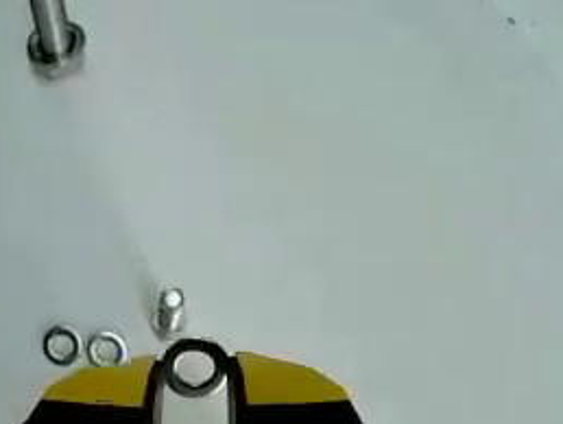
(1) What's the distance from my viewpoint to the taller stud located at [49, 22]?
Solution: 0.211 metres
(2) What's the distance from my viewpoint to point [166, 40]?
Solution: 0.275 metres
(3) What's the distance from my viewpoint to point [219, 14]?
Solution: 0.295 metres
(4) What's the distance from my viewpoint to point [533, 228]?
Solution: 0.296 metres
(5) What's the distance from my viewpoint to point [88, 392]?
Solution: 0.087 metres
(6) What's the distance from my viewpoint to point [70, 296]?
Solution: 0.203 metres
